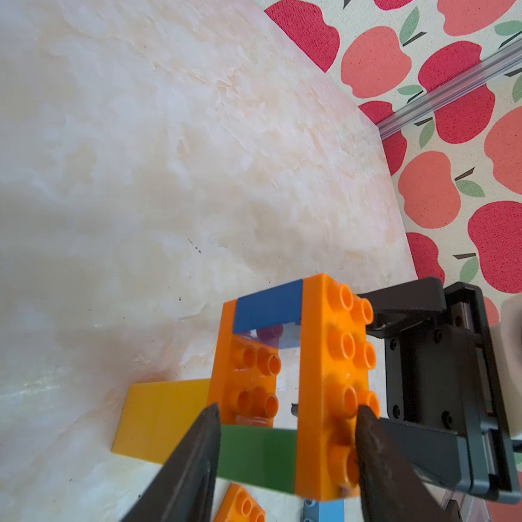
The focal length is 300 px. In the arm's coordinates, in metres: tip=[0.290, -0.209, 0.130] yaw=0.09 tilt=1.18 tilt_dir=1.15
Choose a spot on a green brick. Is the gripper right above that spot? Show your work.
Green brick: at (258, 450)
Spot straight below the gripper: (246, 417)
Offset right in the picture ≈ -0.008 m (measured in the arm's xy plane; from this camera angle, the point appears right of the landing spot)
Offset up in the picture ≈ -0.007 m
Picture right, in the arm's axes = (cos(yaw), sin(yaw)) = (cos(0.09), sin(0.09)) = (0.996, 0.090)
Picture up, in the arm's axes = (-sin(yaw), cos(yaw)) = (-0.090, 0.996)
Move = offset right · picture right + offset up · picture up = -0.008 · (0.996, 0.090) + (-0.007) · (-0.090, 0.996) = (-0.007, -0.008) m
Goal = tip + move = (0.290, -0.209) + (-0.007, -0.008) = (0.283, -0.217) m
Length of the move = √((-0.007)² + (-0.008)²) = 0.011 m
Lined up (within 0.02 m)? 0.011 < 0.02, so yes
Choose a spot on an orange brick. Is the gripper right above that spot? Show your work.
Orange brick: at (338, 353)
Spot straight below the gripper: (246, 417)
Offset right in the picture ≈ -0.003 m
Offset up in the picture ≈ 0.016 m
Picture right, in the arm's axes = (cos(yaw), sin(yaw)) = (cos(0.09), sin(0.09)) = (0.996, 0.090)
Picture up, in the arm's axes = (-sin(yaw), cos(yaw)) = (-0.090, 0.996)
Move = offset right · picture right + offset up · picture up = -0.003 · (0.996, 0.090) + 0.016 · (-0.090, 0.996) = (-0.004, 0.016) m
Goal = tip + move = (0.290, -0.209) + (-0.004, 0.016) = (0.286, -0.193) m
Length of the move = √((-0.004)² + 0.016²) = 0.016 m
Lined up (within 0.02 m)? 0.016 < 0.02, so yes
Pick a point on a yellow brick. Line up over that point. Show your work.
Yellow brick: at (162, 407)
Spot straight below the gripper: (246, 417)
Offset right in the picture ≈ 0.002 m
Offset up in the picture ≈ 0.004 m
Picture right, in the arm's axes = (cos(yaw), sin(yaw)) = (cos(0.09), sin(0.09)) = (0.996, 0.090)
Picture up, in the arm's axes = (-sin(yaw), cos(yaw)) = (-0.090, 0.996)
Move = offset right · picture right + offset up · picture up = 0.002 · (0.996, 0.090) + 0.004 · (-0.090, 0.996) = (0.002, 0.004) m
Goal = tip + move = (0.290, -0.209) + (0.002, 0.004) = (0.292, -0.205) m
Length of the move = √(0.002² + 0.004²) = 0.004 m
Lined up already (within 0.02 m)? 0.004 < 0.02, so yes
